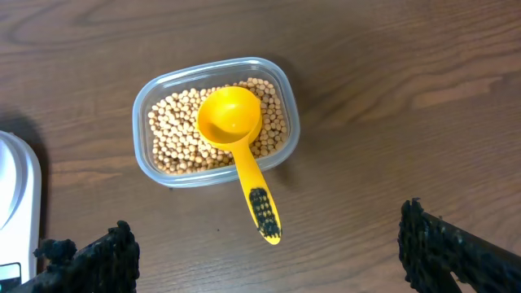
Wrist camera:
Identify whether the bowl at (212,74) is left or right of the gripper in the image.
left
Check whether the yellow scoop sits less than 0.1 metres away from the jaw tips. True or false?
false
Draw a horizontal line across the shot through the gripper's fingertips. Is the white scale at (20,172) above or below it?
above
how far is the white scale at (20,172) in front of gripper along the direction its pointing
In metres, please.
0.183
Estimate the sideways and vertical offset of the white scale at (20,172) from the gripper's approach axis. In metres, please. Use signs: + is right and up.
[-0.270, -0.080]
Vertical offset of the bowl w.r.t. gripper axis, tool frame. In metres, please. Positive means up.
0.023
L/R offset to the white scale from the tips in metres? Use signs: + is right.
-0.270
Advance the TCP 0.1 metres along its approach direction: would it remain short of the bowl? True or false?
true
